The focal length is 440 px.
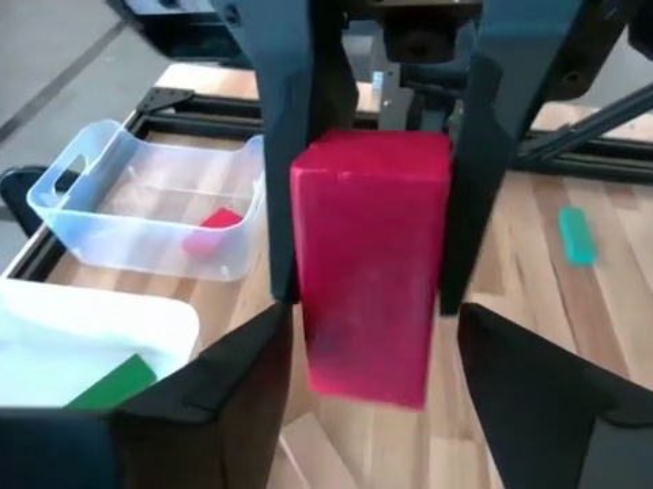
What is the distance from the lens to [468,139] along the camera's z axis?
0.340 feet

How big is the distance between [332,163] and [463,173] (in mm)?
33

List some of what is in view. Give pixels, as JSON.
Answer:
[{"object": "clear plastic bin", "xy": [83, 190]}]

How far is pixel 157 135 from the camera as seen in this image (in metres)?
0.581

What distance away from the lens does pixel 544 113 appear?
2.088 ft

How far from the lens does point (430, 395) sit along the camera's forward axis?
0.354 meters

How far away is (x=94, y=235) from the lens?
400mm

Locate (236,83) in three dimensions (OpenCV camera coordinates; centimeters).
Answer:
(-13.5, -24.1, 66.6)

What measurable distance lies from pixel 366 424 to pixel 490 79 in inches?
11.71

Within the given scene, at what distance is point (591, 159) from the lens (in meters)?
0.542

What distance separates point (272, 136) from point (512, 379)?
0.077 meters

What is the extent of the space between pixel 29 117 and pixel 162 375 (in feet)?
7.833

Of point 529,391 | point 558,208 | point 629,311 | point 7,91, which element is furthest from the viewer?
point 7,91

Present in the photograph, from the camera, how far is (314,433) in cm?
32.0

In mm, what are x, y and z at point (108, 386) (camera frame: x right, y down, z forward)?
(-164, 107, 334)

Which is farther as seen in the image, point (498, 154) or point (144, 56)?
point (144, 56)

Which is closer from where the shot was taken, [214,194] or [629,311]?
[629,311]

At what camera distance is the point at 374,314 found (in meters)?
0.104
